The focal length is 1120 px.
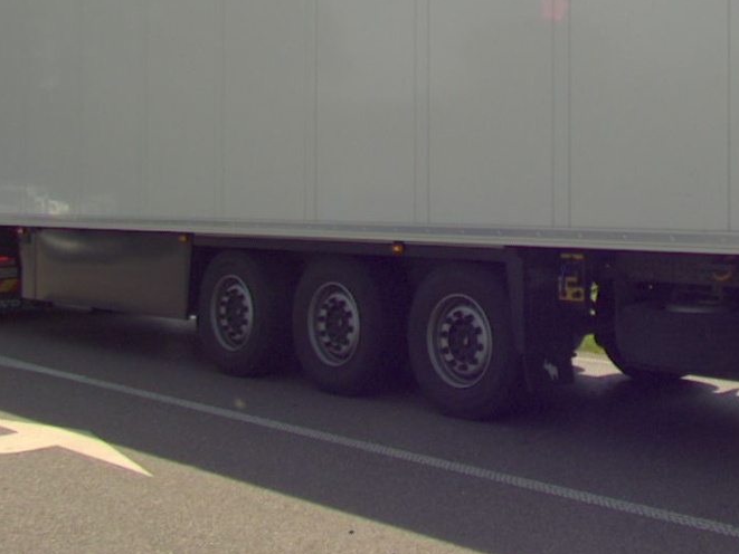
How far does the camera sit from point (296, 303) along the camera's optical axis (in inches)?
333

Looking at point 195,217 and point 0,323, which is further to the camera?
point 0,323

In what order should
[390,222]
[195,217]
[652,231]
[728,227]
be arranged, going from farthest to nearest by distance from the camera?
1. [195,217]
2. [390,222]
3. [652,231]
4. [728,227]

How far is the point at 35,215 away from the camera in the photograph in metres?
11.5

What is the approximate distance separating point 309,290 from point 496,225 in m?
2.09

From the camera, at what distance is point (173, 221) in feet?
31.6

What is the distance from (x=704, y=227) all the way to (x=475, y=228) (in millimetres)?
1666

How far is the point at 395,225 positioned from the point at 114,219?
150 inches

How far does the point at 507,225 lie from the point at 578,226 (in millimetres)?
547

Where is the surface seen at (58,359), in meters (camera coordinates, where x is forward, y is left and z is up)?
(10.29, 2.66, -0.67)

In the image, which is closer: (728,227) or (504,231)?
(728,227)

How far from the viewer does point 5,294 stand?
12512 millimetres

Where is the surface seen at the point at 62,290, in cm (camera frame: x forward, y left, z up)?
(1309, 337, -11)

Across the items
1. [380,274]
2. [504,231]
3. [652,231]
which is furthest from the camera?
[380,274]

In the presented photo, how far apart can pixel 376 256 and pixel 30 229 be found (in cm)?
599

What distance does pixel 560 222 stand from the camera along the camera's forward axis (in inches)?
250

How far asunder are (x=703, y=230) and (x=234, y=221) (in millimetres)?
4323

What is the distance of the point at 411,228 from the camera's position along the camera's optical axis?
7373 millimetres

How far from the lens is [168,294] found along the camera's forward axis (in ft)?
32.1

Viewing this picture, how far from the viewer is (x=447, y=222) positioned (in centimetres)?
707

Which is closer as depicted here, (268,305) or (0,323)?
(268,305)

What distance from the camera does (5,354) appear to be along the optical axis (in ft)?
35.0

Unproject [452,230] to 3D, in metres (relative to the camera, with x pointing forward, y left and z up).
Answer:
(7.19, -0.55, 0.30)
